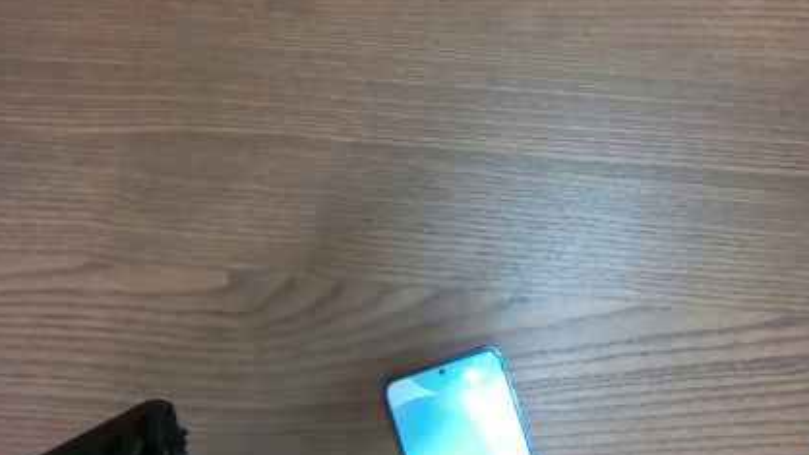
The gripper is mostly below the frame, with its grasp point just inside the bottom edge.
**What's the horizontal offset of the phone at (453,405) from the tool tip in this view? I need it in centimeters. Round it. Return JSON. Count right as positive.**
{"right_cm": -2}

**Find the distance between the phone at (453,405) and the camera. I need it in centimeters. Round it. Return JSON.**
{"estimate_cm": 38}

